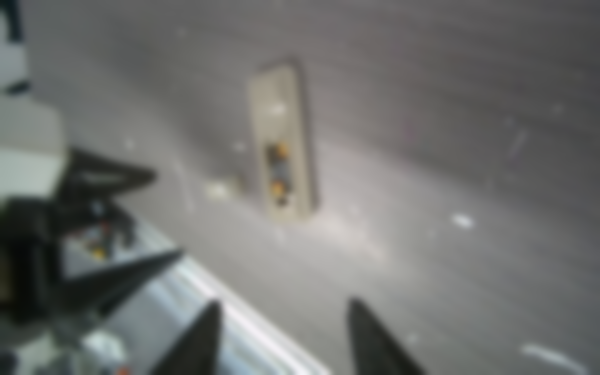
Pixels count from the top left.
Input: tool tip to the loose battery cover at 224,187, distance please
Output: 18.3 cm
